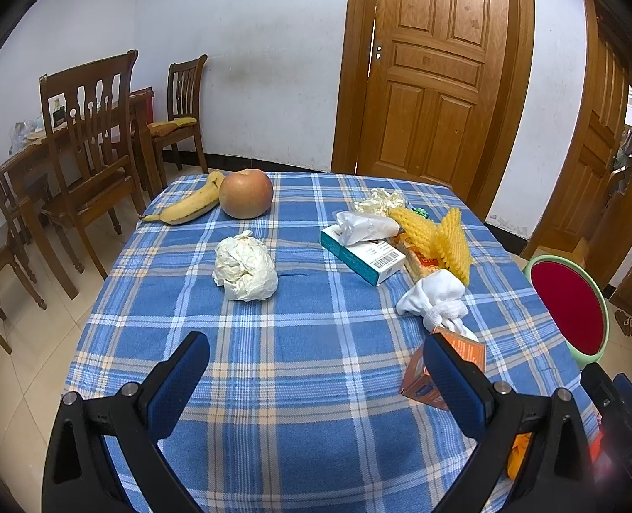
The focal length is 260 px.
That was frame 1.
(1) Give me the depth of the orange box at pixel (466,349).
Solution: 0.155 meters
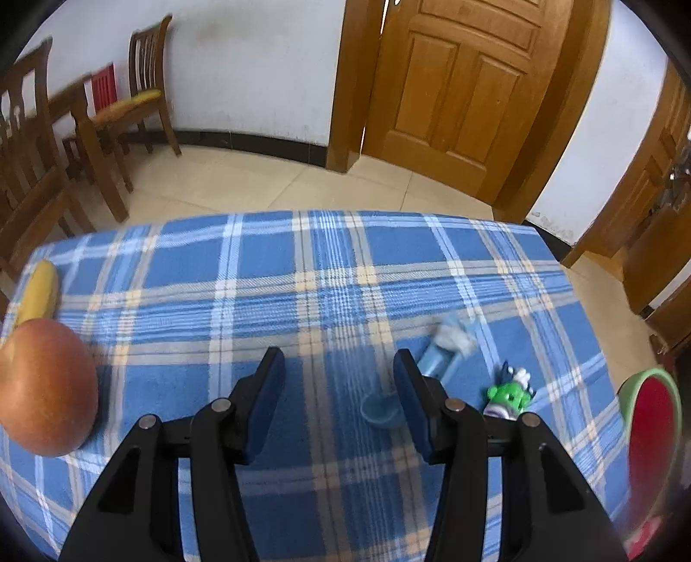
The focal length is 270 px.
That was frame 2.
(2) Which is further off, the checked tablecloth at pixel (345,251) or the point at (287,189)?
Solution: The point at (287,189)
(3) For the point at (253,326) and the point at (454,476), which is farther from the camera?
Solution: The point at (253,326)
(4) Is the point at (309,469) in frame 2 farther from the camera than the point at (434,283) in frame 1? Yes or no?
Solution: No
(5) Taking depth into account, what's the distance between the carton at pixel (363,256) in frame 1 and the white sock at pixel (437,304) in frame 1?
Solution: 0.095 meters
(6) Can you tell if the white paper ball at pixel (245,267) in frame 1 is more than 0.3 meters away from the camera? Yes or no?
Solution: No
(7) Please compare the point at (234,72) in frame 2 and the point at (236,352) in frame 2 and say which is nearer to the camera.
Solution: The point at (236,352) in frame 2
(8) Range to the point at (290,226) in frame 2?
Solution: 0.174 meters
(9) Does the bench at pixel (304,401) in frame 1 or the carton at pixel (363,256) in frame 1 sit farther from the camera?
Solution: The carton
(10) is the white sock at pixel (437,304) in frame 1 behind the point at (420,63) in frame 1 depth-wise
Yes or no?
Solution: No
